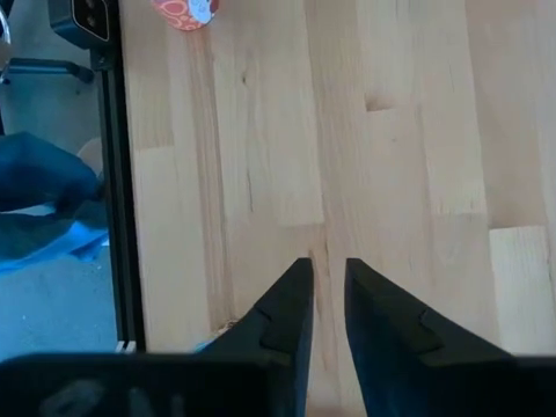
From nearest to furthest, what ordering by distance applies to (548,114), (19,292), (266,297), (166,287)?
(266,297) < (548,114) < (166,287) < (19,292)

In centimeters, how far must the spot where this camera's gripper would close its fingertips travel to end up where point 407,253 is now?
24.1

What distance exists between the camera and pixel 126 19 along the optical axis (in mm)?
385

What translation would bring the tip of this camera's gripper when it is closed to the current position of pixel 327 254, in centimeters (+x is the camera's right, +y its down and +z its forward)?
(3.0, 2.4, 23.4)

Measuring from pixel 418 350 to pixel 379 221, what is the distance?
0.914 feet

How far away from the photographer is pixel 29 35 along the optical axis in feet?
4.44

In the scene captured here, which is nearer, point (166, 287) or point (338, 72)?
point (338, 72)

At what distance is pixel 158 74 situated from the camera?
377 mm

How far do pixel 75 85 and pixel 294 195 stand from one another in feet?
4.16

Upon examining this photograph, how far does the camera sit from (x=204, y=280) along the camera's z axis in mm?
367

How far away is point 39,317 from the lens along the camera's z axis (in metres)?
1.33

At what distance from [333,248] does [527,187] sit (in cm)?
17.5

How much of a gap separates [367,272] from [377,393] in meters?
0.03

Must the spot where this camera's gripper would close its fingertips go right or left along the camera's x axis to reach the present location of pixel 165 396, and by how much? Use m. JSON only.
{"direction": "left", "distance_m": 0.026}

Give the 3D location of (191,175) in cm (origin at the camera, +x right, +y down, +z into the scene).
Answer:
(-8.4, -3.2, 37.0)

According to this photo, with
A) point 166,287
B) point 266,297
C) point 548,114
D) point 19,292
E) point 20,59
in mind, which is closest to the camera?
point 266,297

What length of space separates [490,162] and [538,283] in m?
0.11

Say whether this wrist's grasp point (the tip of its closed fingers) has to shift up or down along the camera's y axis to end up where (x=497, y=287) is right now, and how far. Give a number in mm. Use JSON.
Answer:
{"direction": "down", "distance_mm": 50}

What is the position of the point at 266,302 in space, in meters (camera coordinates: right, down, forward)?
(-0.002, 0.018, 0.073)

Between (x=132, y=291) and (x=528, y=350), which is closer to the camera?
(x=528, y=350)

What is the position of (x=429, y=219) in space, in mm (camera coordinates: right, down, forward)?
(134, 10, 324)

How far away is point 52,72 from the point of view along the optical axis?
1255mm

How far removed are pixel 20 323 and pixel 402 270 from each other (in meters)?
1.48

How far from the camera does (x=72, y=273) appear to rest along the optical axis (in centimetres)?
130.5

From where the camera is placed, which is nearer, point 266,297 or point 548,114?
point 266,297

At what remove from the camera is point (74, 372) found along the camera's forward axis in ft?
0.11

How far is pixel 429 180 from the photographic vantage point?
324 mm
